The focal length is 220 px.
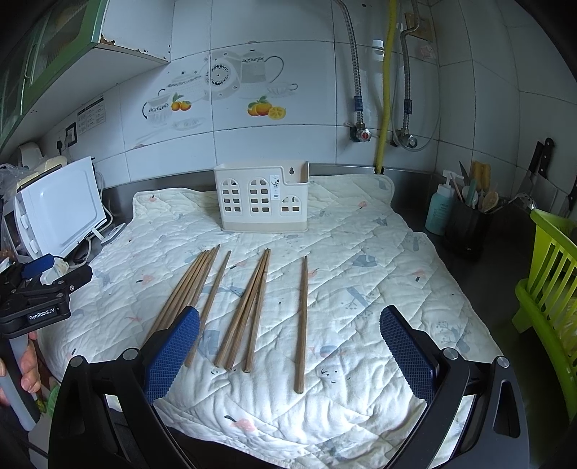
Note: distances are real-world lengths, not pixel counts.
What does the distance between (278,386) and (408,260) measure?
0.307 metres

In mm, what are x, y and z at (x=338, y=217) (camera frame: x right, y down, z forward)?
(123, -68, 529)

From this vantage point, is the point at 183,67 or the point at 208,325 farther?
the point at 183,67

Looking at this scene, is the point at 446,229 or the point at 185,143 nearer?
the point at 446,229

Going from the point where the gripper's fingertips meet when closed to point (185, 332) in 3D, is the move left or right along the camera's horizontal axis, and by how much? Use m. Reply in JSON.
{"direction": "left", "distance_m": 0.048}

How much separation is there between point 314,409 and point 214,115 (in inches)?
25.50

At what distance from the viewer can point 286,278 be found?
344mm

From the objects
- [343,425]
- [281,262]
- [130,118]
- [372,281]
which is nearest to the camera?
[343,425]

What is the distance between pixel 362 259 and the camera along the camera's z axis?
37.5 cm

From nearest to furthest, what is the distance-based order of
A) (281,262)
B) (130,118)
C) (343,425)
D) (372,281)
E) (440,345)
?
1. (343,425)
2. (440,345)
3. (372,281)
4. (281,262)
5. (130,118)

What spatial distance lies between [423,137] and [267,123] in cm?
45.3

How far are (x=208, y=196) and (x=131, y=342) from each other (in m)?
0.437

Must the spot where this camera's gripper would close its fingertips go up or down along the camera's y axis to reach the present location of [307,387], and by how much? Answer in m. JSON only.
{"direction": "down", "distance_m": 0.106}

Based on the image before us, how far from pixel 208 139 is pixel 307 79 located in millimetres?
313

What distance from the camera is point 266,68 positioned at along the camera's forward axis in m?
0.438

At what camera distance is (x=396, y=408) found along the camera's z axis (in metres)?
0.159

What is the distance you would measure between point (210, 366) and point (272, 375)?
7.1 centimetres

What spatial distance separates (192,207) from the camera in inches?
23.53

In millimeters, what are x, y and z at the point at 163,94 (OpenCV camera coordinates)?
(-358, -435, 454)

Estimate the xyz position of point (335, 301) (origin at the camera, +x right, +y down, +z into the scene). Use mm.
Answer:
(65, 77, 294)

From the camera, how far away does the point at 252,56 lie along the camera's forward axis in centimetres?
41.6

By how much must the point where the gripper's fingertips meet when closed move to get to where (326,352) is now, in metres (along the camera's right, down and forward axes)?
(0.042, 0.084, 0.098)

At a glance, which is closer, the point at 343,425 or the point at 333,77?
the point at 343,425

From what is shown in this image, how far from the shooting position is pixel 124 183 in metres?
0.590

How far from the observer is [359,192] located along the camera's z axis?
0.573m

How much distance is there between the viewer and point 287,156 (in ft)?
1.856

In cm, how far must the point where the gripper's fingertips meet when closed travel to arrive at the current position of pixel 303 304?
16.7
